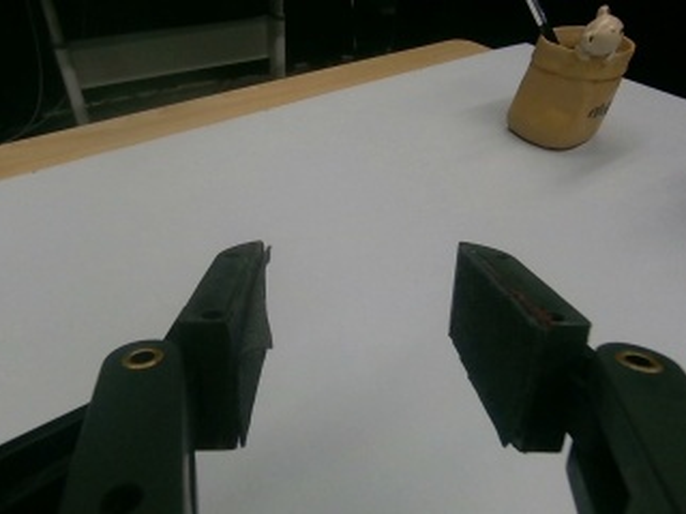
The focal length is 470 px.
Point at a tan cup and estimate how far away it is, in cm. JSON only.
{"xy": [569, 84], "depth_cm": 36.0}
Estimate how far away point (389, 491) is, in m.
0.184
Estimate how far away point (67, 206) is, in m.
0.313
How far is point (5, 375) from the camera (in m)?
0.215
